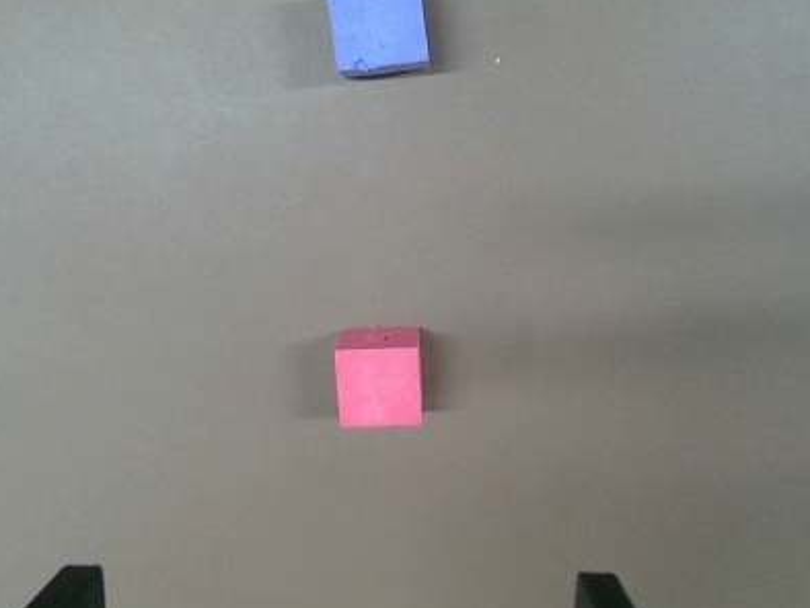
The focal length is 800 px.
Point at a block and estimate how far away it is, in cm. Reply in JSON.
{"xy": [377, 15], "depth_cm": 51.8}
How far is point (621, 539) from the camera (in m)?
0.658
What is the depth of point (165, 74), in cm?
58.9
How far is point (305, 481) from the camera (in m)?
0.658
